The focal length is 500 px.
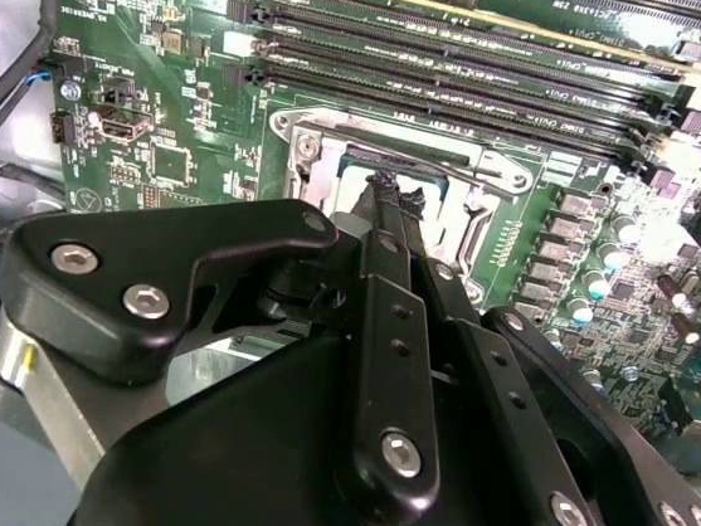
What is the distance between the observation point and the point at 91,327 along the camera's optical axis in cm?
6.6

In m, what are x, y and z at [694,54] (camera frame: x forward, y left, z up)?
(0.158, -0.111, 0.067)

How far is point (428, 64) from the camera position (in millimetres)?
170

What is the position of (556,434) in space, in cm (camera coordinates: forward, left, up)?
(10.0, -4.1, -3.4)

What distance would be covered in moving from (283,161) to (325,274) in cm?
10.3

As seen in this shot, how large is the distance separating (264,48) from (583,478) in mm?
153

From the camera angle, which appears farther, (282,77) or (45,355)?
(282,77)

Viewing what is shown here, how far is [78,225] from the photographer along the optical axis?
0.08 m

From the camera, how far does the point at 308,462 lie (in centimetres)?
6.6

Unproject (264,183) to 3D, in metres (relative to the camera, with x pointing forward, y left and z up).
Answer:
(0.207, 0.036, 0.033)

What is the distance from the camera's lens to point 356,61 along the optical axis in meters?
0.17

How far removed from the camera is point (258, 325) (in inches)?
4.13

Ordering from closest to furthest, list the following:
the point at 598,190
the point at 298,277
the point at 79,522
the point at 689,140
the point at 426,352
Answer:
the point at 79,522 < the point at 426,352 < the point at 298,277 < the point at 689,140 < the point at 598,190

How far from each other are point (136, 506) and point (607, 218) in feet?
0.63

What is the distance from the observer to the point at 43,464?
19.1 cm

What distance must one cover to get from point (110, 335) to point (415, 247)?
0.08 metres

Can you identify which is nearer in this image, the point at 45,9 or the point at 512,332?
the point at 512,332

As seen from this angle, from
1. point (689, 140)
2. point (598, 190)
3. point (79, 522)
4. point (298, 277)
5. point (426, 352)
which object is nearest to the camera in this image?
point (79, 522)

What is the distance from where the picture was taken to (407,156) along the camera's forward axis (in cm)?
18.8

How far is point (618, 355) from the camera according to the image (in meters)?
0.23
